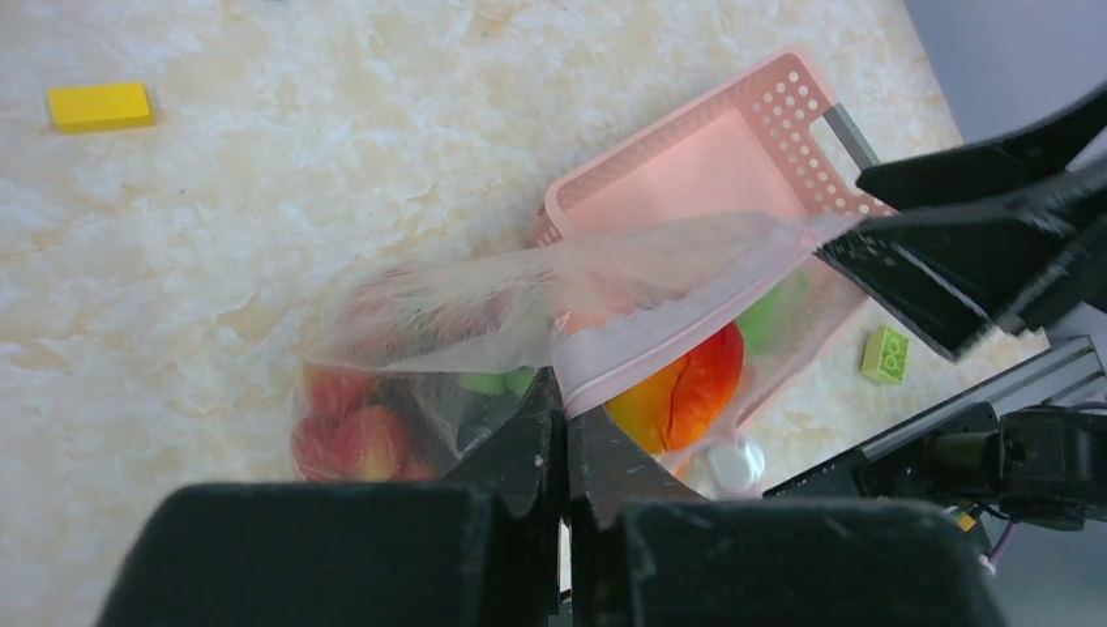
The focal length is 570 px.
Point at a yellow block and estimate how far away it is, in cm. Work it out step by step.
Pixel: (98, 107)
Edge pixels: (100, 84), (103, 130)
Size in the image = √((103 − 100)² + (130 − 84)²) = 46 px
Actual size ≈ 2.9 cm
Distance = focal length × actual size / size in the image = 570 × 2.9 / 46 = 35.9 cm
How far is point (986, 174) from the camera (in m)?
0.289
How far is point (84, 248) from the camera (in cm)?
34.3
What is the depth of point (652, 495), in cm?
7.6
